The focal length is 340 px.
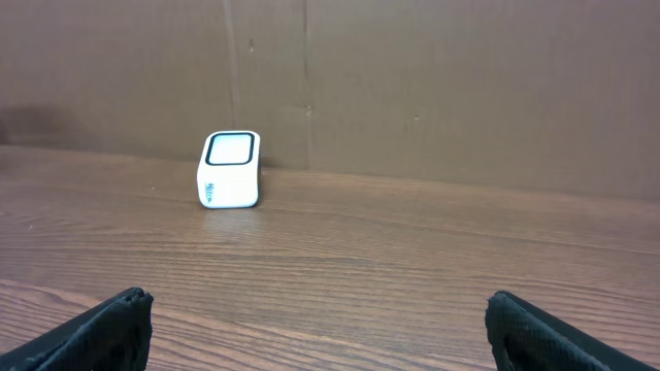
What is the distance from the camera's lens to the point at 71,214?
49.6 centimetres

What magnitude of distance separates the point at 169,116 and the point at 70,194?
22.5 cm

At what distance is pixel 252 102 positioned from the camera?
62.6 centimetres

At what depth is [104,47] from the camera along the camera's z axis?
650 millimetres

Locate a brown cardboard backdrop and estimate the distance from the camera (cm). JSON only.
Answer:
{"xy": [433, 93], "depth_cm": 55.1}

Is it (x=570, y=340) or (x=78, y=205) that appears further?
(x=78, y=205)

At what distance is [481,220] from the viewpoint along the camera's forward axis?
19.32 inches

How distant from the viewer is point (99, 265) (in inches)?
15.46

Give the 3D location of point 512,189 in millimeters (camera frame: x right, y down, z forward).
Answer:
(325, 9, 585)

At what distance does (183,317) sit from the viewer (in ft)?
1.059

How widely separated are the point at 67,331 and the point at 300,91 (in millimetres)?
566

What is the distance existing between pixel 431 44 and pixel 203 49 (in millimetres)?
398

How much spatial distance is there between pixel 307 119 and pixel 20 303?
0.461 meters

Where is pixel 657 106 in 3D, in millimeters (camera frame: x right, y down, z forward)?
(490, -115, 493)

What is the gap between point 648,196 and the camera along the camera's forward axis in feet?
1.793

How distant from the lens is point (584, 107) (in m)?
0.514

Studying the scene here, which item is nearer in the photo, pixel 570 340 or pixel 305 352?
pixel 570 340

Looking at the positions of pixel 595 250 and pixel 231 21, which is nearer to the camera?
pixel 595 250
